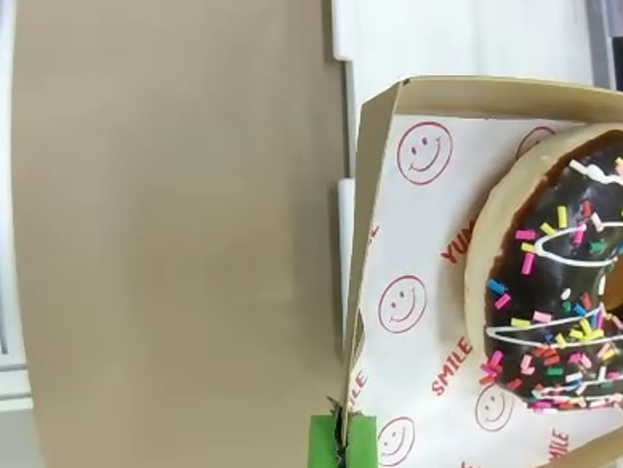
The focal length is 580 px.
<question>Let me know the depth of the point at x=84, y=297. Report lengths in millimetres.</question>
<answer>416 millimetres from the camera.</answer>
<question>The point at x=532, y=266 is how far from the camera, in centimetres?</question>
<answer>Roughly 14.4 centimetres from the viewpoint.</answer>
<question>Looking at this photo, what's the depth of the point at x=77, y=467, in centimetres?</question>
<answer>41.5 centimetres or so.</answer>
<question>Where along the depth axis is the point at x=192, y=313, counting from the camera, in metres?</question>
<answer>Depth: 0.449 metres.</answer>
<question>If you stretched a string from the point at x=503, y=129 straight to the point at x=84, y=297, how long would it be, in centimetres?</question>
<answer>They're about 35.1 centimetres apart.</answer>
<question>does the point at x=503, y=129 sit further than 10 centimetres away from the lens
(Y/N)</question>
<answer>Y</answer>
